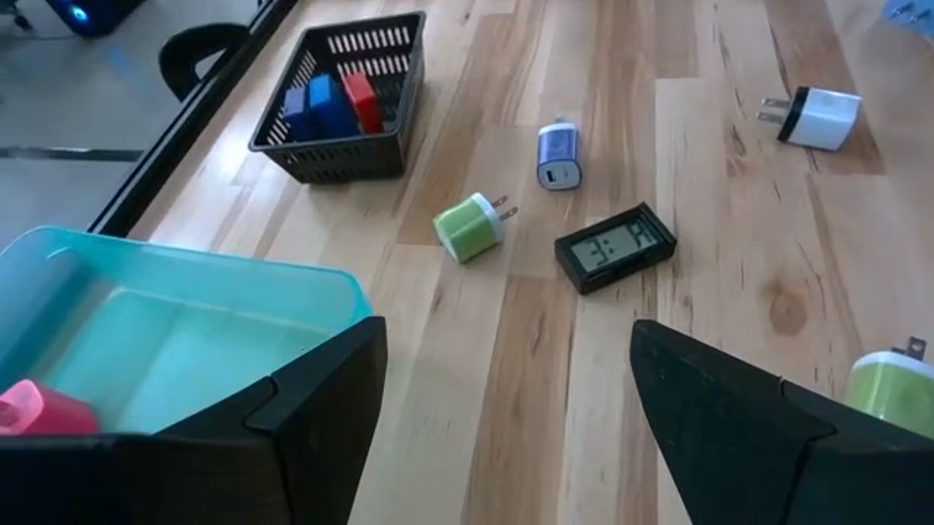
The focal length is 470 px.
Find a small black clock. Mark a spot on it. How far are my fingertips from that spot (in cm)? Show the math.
Where the fingertips would meet: pixel (513, 349), depth ~ 11.0 cm
Small black clock: pixel (615, 245), depth ~ 28.0 cm
Ahead = object depth - fingertip depth = 28.0 - 11.0 = 17.0 cm
Right of the fingertips ~ 7.6 cm
Down from the fingertips ~ -3.2 cm
Straight-line distance = sqrt(ahead**2 + right**2 + down**2) = sqrt(17.0**2 + 7.6**2 + (-3.2)**2) = 18.9 cm
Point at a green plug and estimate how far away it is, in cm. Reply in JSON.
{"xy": [470, 226], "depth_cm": 29.0}
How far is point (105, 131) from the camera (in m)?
2.374
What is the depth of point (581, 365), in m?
0.255
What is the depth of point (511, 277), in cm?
29.6
